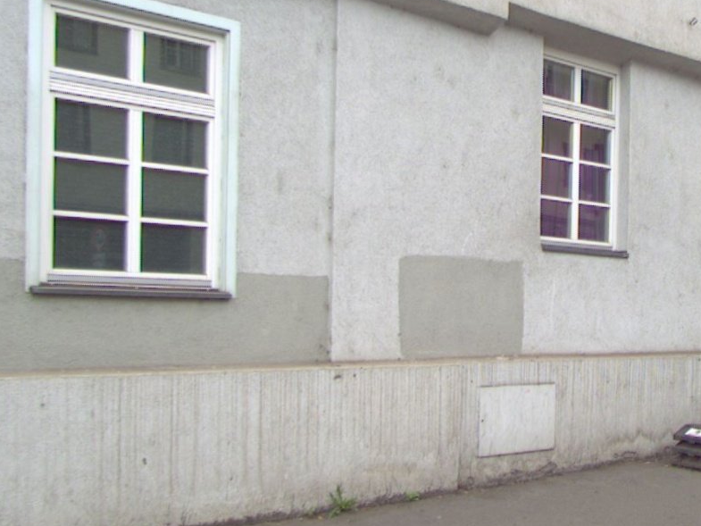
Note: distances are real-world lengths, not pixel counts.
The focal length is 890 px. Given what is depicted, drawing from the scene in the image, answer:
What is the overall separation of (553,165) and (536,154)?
67cm

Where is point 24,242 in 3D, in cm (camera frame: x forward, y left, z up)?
(517, 176, 10)

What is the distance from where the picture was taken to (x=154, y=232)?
5617 millimetres

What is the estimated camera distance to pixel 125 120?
18.2 feet

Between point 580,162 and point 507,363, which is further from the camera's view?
point 580,162

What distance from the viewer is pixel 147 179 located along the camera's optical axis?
5633mm

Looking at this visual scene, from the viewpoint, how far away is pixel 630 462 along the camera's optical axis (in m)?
7.41

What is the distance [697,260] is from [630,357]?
1.44 metres

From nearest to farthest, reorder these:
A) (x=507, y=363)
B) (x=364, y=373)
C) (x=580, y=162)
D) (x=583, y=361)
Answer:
(x=364, y=373) < (x=507, y=363) < (x=583, y=361) < (x=580, y=162)

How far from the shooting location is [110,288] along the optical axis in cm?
530

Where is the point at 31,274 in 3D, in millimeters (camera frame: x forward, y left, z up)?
(5167, 1728, -70)

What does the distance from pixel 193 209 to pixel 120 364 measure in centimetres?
105

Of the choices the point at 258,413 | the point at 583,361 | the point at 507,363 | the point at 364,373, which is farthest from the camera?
the point at 583,361

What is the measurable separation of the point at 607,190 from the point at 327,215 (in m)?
3.12

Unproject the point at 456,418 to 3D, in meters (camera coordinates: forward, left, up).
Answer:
(6.42, -0.78, -1.10)

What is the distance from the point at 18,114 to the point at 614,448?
5185mm

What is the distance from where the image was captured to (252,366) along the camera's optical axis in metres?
5.68

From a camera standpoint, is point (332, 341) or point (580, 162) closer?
point (332, 341)

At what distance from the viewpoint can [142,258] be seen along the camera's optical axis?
555 centimetres

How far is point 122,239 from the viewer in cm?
557

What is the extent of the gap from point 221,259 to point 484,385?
2.19 m

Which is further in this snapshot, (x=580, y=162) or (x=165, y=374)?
(x=580, y=162)

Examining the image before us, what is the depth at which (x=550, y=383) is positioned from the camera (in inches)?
276
